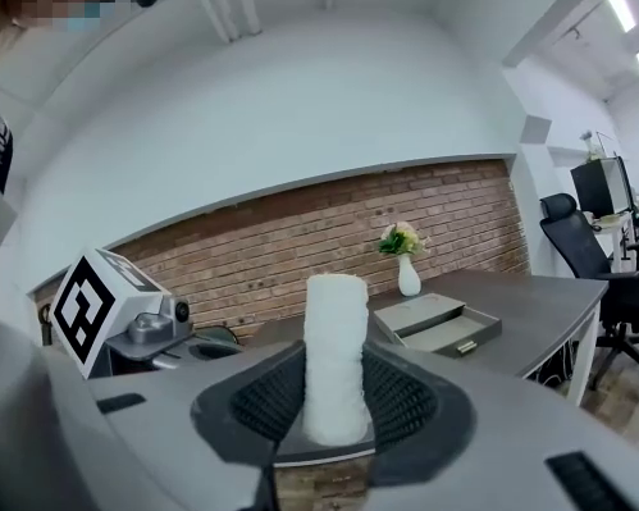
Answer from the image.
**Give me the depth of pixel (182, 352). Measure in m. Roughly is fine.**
approximately 0.12 m

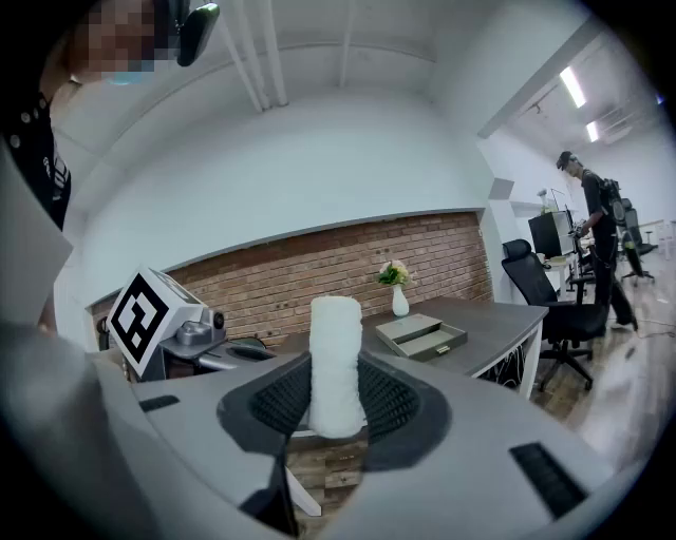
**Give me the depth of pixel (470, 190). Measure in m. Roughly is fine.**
approximately 1.15 m

